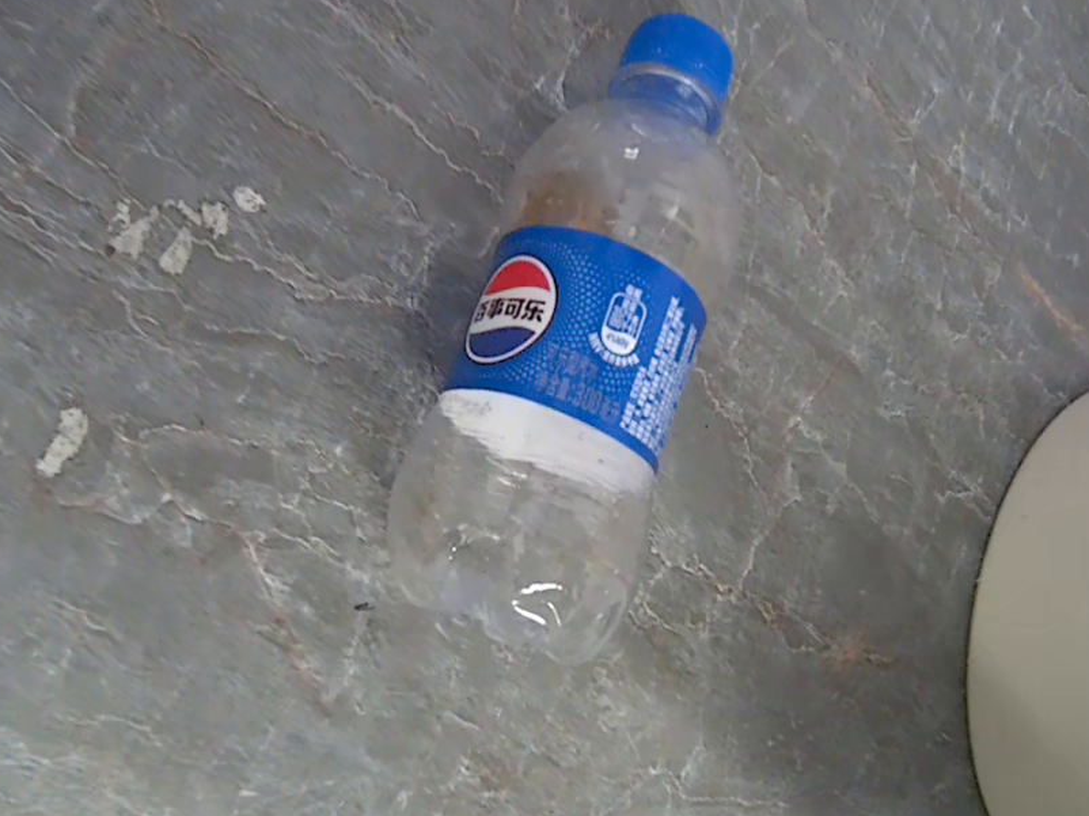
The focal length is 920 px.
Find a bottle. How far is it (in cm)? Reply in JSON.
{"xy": [519, 507], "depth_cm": 20.1}
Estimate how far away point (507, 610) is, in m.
0.203
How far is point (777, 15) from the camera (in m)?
0.305
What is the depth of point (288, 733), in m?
0.236
